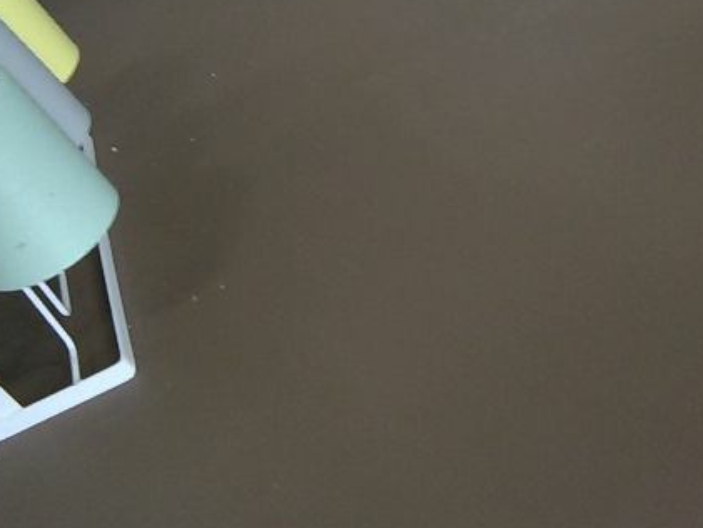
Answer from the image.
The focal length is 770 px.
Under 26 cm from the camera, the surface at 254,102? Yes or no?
No.
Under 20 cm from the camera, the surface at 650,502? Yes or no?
No.
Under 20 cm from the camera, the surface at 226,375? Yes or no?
No.
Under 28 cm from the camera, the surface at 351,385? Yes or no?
No.
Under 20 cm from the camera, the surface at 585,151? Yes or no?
No.
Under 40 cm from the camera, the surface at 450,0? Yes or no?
No.
